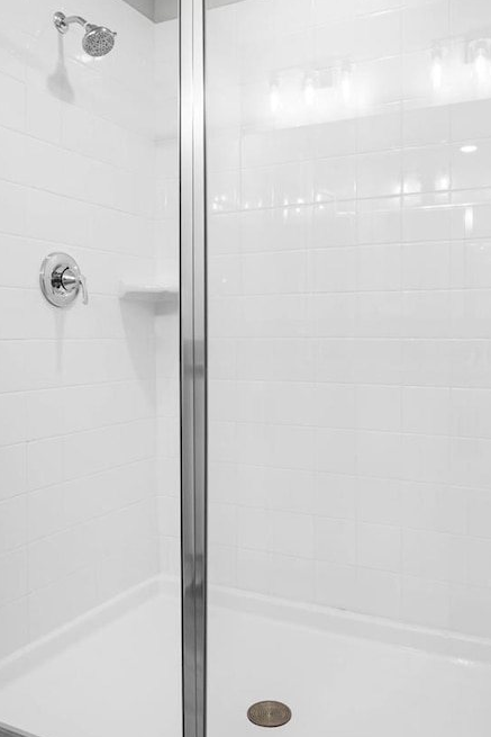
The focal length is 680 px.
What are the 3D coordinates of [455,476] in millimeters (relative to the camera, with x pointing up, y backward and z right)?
(-274, -1759, 540)

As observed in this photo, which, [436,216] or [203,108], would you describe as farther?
[436,216]

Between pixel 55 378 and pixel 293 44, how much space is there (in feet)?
3.56

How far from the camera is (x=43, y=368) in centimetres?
186

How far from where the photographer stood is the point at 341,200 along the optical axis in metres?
1.73

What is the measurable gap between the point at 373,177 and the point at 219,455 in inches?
33.1

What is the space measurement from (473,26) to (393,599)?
1.46 m

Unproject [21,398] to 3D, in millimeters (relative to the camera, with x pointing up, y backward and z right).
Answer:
(-79, -1820, -599)

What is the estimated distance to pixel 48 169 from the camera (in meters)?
1.82

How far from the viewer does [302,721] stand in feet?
5.16

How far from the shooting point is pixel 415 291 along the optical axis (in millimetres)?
1733

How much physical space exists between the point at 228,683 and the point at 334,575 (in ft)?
1.56

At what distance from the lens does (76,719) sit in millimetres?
1625

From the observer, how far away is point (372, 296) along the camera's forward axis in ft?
5.70

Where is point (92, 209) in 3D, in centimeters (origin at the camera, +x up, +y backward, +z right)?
(44, -186, -43)

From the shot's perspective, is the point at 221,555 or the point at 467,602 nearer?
the point at 221,555

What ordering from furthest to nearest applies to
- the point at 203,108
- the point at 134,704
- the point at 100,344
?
the point at 100,344
the point at 134,704
the point at 203,108

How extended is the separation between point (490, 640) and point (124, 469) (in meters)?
1.04

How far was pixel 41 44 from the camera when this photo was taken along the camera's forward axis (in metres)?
1.77

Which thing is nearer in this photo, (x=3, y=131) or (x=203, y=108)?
(x=203, y=108)

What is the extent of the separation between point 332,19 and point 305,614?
148 centimetres

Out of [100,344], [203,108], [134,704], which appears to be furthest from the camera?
[100,344]

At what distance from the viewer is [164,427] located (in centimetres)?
179
